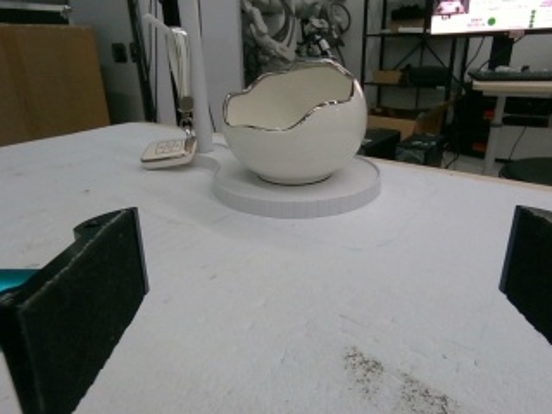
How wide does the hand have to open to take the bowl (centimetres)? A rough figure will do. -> 12 centimeters or so.
